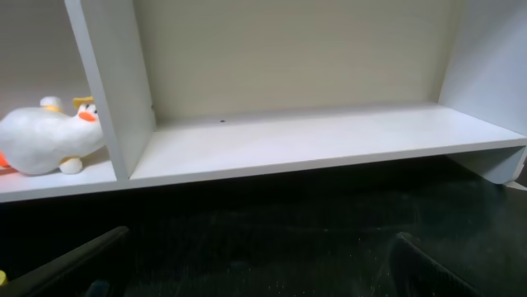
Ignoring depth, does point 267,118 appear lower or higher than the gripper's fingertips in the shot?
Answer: Higher
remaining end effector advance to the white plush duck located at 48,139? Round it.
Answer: About 0.18m
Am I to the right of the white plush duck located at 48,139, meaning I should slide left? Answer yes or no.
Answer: Yes
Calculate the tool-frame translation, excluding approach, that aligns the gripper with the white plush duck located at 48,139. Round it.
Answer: 0.23m left / 0.05m down
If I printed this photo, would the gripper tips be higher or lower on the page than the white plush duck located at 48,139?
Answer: Lower
